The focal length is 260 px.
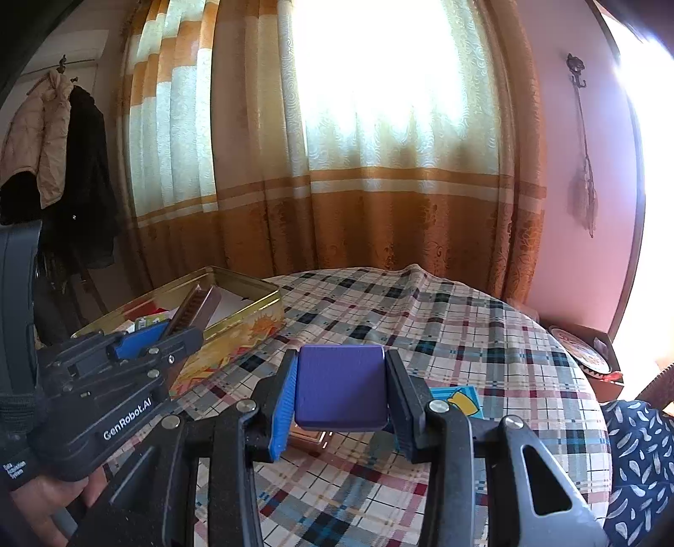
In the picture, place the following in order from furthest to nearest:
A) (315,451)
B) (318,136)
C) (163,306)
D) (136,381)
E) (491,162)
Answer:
(318,136)
(491,162)
(163,306)
(315,451)
(136,381)

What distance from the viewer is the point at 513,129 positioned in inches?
15.85

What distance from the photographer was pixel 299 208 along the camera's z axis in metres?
0.723

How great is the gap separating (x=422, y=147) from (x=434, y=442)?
0.626 meters

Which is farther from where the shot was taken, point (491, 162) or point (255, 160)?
point (255, 160)

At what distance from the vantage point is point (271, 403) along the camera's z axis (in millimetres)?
76

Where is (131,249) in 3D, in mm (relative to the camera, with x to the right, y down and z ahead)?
(-1306, -251, 1216)

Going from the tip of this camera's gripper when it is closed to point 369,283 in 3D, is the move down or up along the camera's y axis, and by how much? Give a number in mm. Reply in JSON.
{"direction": "up", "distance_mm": 46}

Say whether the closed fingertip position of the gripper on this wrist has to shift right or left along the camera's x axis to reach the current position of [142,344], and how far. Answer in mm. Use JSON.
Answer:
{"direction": "left", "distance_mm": 144}

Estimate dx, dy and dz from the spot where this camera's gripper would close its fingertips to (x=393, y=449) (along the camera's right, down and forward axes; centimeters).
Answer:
(3.9, 8.3, 3.6)

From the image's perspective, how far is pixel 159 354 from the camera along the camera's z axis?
0.393 feet

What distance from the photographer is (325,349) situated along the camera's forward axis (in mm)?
113

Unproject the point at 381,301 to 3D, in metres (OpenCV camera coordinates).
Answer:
(0.060, 0.018, 0.374)

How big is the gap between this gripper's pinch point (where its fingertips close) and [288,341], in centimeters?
18.9

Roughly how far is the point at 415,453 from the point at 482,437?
0.90 inches

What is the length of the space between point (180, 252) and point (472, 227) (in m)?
1.185

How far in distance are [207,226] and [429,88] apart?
892 mm

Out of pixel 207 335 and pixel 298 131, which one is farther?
pixel 298 131

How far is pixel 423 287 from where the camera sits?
386mm

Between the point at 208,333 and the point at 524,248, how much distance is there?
630 millimetres

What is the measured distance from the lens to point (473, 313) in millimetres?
308

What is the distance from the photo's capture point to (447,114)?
51.7 centimetres

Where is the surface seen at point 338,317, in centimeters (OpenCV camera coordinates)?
(-0.2, 3.8, 34.7)

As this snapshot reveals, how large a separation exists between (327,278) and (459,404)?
0.324 meters

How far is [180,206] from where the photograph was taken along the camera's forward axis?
932 millimetres

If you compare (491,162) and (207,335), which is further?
(491,162)

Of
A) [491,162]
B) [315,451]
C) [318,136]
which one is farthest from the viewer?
[318,136]
